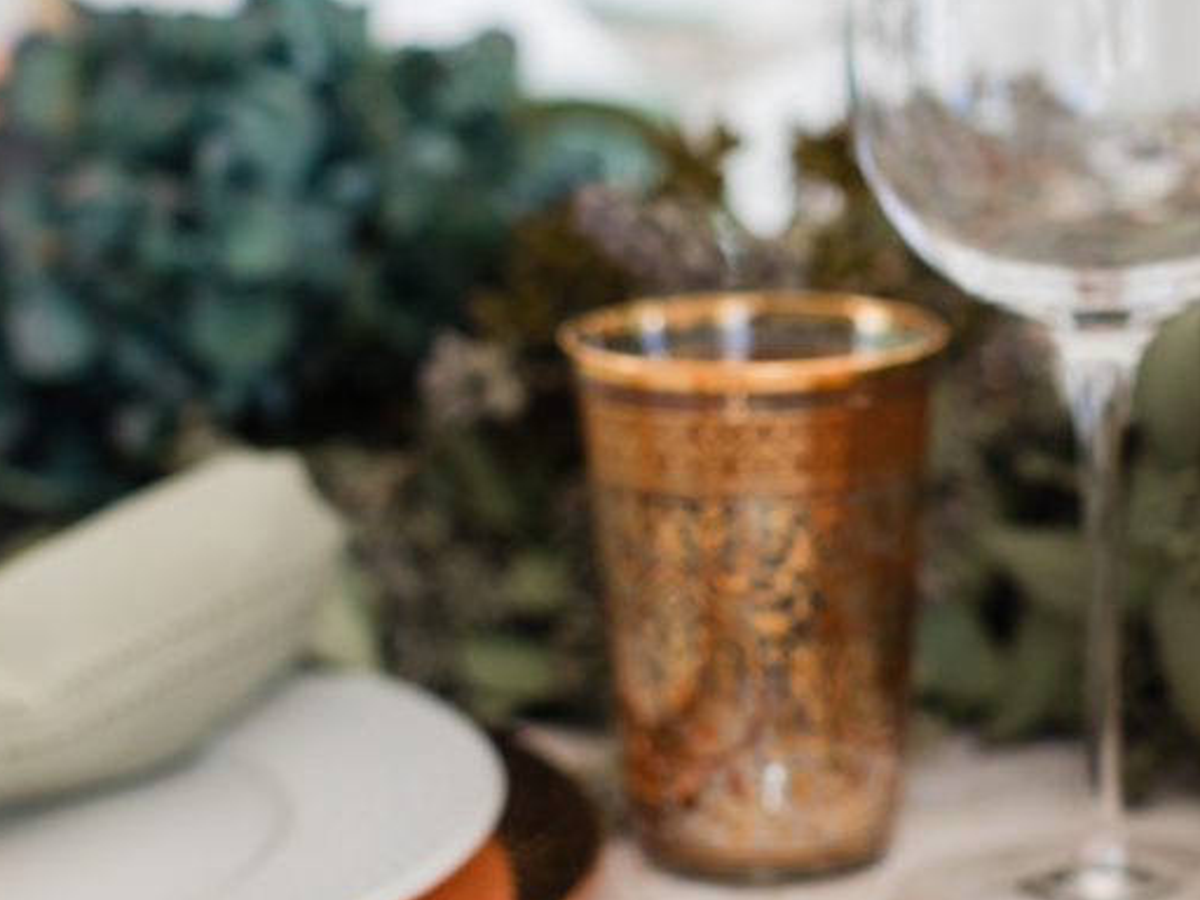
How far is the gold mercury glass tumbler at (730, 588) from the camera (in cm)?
56.2
